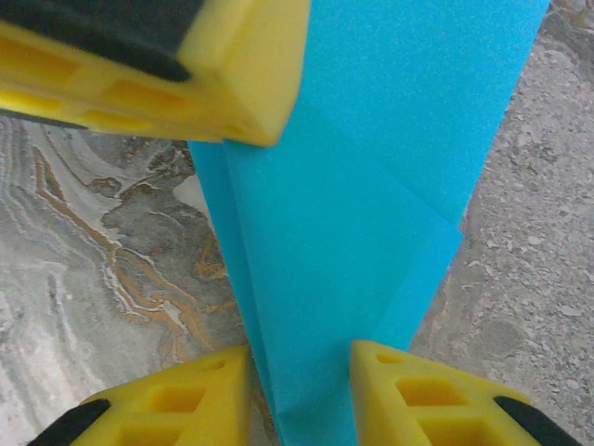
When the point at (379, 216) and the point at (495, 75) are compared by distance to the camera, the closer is the point at (379, 216).
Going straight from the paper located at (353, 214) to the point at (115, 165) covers 78 millimetres.
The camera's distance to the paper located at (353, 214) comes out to 100 millimetres.
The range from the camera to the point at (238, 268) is 106 millimetres.
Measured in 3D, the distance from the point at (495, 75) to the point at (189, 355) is 138 millimetres.
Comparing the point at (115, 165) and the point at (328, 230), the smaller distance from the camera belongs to the point at (328, 230).
